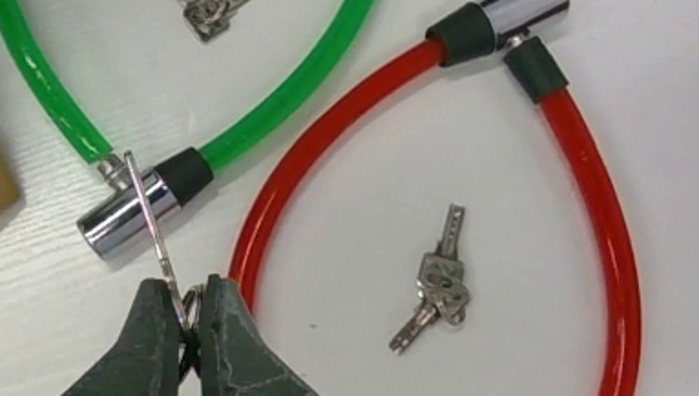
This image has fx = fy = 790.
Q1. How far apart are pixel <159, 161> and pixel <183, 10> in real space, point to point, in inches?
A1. 2.8

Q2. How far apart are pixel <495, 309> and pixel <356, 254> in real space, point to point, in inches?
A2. 2.4

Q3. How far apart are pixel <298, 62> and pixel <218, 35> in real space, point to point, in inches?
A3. 1.5

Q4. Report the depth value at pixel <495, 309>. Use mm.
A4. 348

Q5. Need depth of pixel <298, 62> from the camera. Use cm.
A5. 35.7

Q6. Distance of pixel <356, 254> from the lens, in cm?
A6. 34.2

